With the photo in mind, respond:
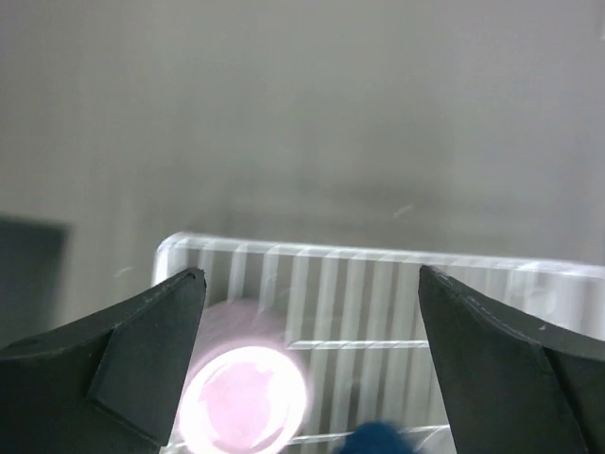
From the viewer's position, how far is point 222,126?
0.338m

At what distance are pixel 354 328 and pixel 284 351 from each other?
0.165 m

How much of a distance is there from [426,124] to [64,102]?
34.3cm

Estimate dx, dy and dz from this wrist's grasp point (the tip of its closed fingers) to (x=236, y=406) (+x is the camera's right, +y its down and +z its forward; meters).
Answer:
(-0.043, 0.088, 0.070)

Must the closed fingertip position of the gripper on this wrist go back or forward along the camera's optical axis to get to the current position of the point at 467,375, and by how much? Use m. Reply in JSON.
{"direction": "back", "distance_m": 0.049}

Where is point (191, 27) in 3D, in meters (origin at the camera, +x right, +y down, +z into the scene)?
(-0.104, -0.179, 0.329)

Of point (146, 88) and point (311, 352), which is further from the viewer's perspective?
point (311, 352)

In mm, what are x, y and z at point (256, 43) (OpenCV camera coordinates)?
(-48, -173, 345)

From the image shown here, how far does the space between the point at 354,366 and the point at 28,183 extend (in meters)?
0.340

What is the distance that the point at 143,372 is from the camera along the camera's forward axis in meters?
0.097

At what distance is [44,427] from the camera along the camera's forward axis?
6.6 cm

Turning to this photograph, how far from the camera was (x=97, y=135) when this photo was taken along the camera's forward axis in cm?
31.0

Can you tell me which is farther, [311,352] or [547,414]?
[311,352]

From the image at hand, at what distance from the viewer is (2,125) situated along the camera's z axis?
29.1 cm

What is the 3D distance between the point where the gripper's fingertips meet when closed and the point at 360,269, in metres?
0.238

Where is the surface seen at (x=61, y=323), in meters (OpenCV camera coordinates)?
(-0.206, 0.081, 0.306)

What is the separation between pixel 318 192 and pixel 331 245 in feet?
0.178

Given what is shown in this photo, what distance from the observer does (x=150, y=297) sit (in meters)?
0.108

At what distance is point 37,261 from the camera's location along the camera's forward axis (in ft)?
0.972

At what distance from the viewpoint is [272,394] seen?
0.225 metres

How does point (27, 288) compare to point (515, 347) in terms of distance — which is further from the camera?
point (27, 288)

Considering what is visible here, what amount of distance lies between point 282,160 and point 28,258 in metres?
0.228

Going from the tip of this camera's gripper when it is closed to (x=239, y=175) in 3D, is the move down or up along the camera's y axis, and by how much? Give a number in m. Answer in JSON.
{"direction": "up", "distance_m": 0.068}

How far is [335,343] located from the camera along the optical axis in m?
0.374

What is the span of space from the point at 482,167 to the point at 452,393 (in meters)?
0.363

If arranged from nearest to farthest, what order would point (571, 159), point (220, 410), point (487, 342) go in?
point (487, 342), point (220, 410), point (571, 159)

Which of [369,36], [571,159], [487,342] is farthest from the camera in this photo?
[571,159]
